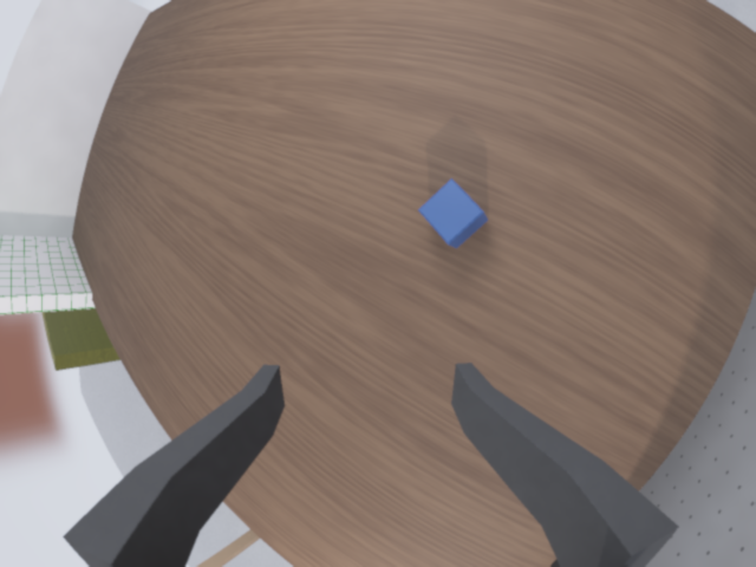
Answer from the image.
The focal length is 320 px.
alignment offset from the gripper's centerline to the cube at 453,214 (centimeters; positive means right and down)	(6.9, -6.7)
alignment offset from the gripper's centerline to the surface at 639,228 (centimeters; use signs: + is right and down)	(23.8, -6.7)
alignment offset from the gripper's centerline to the surface at 663,67 (centimeters; use signs: + is right and down)	(30.1, -24.4)
alignment offset from the gripper's centerline to the surface at 292,500 (centimeters; use signs: + is right and down)	(-11.6, 33.3)
camera range to the cube at 453,214 (centimeters)	24.8
the surface at 292,500 forward offset from fingertips along the gripper's pointing direction (centimeters)	20.8
